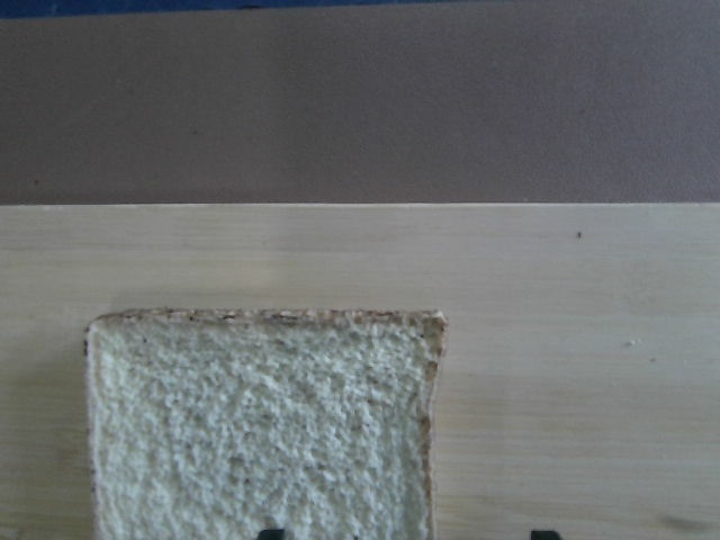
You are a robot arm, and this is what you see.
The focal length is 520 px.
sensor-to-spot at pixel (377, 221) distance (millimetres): 171
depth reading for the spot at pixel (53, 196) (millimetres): 194
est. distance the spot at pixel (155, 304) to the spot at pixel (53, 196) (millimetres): 64
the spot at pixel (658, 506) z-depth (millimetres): 159
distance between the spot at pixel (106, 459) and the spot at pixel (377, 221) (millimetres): 113
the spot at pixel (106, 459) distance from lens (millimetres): 161
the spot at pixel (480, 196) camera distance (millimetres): 181
